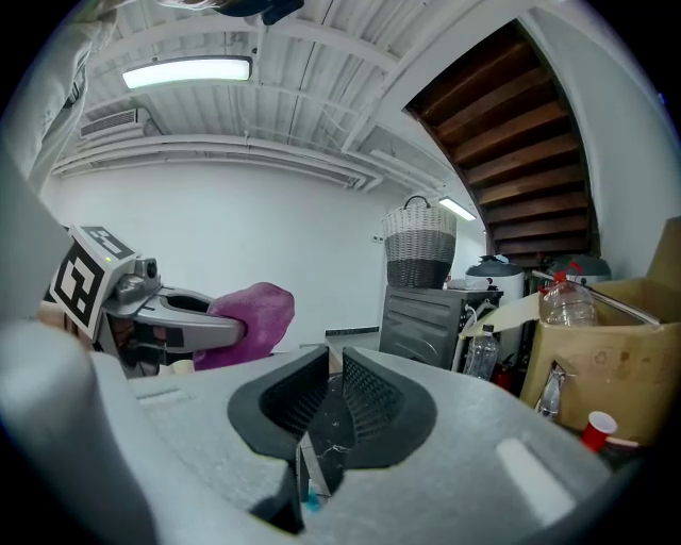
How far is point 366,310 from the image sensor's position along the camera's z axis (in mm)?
2455

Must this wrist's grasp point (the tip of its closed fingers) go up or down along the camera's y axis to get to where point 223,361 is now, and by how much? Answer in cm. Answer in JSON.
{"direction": "down", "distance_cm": 3.8}

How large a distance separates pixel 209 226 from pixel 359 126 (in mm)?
2004

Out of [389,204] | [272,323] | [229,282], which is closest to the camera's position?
[272,323]

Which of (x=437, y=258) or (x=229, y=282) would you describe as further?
(x=229, y=282)

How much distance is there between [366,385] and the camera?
0.08 metres

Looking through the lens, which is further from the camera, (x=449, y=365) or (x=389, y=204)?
(x=389, y=204)

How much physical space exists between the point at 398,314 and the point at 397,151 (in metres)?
2.10

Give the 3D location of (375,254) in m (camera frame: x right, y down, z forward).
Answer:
(0.594, -0.218, 2.531)

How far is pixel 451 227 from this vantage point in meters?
0.73

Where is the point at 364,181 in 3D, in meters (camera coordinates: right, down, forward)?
(0.390, -1.277, 2.186)

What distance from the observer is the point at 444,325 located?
0.62 metres

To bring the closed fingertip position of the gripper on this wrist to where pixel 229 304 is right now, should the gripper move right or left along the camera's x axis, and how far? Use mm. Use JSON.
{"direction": "left", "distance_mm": 101}

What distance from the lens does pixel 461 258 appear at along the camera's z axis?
10.388 ft

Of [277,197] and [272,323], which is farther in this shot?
[277,197]

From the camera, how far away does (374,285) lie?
2.51 metres

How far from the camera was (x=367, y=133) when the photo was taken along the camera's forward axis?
142.7 cm

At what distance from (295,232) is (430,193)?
2.31 metres

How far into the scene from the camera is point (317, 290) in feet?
7.08

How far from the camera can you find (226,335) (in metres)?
0.12

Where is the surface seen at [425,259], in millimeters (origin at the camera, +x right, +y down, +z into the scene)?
(425, -46, 730)

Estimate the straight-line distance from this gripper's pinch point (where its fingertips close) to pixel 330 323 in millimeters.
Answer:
2239

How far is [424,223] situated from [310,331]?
1.93 metres

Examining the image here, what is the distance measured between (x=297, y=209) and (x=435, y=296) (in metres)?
1.94

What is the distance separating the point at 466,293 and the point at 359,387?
0.69 meters

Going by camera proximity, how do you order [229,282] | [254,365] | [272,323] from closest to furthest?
[254,365] → [272,323] → [229,282]

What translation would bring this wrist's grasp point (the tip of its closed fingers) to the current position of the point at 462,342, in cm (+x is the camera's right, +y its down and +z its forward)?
(52.1, 25.2, 43.0)
